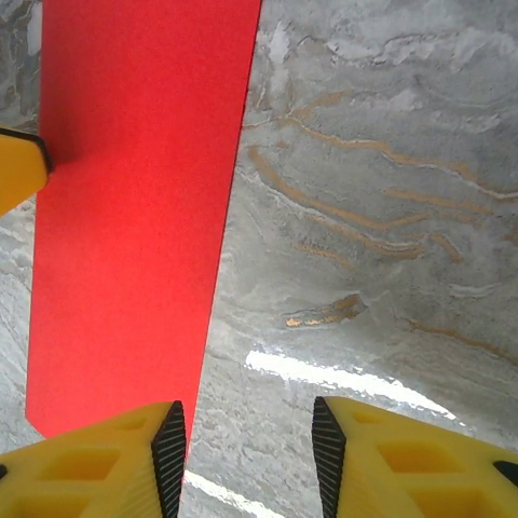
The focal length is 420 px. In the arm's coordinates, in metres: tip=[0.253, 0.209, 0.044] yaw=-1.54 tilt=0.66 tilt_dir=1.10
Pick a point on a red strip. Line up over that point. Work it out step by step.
Red strip: at (135, 215)
Where the gripper would land: (311, 369)
Gap right in the picture ≈ -0.064 m
Gap up in the picture ≈ 0.044 m
Picture right, in the arm's axes = (cos(yaw), sin(yaw)) = (cos(-1.54), sin(-1.54)) = (0.031, -1.000)
Picture up, in the arm's axes = (-sin(yaw), cos(yaw)) = (1.000, 0.031)
Move = gap right * picture right + gap up * picture up = -0.064 * (0.031, -1.000) + 0.044 * (1.000, 0.031) = (0.042, 0.065) m
New position = tip + move = (0.253, 0.209) + (0.042, 0.065) = (0.295, 0.274) m
Length of the move = sqrt(0.042^2 + 0.065^2) = 0.077 m
Lined up before the move (within 0.02 m)? 0.077 >= 0.02, so no
